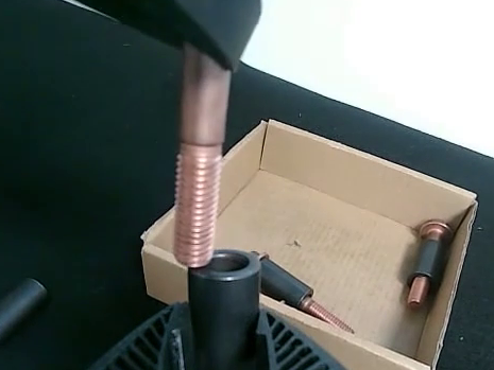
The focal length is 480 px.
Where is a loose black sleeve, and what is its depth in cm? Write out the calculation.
Position in the image: (10, 310)
Endpoints: (1, 300), (22, 321)
Size in pixels = √((22 − 1)² + (321 − 300)²) = 30 px
Physical size ≈ 1.6 cm
Distance = focal length × physical size ÷ size in pixels = 480 × 1.6 ÷ 30 = 25.6 cm
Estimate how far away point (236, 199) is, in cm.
35.0
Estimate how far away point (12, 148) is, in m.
0.36
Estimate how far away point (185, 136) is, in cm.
10.2
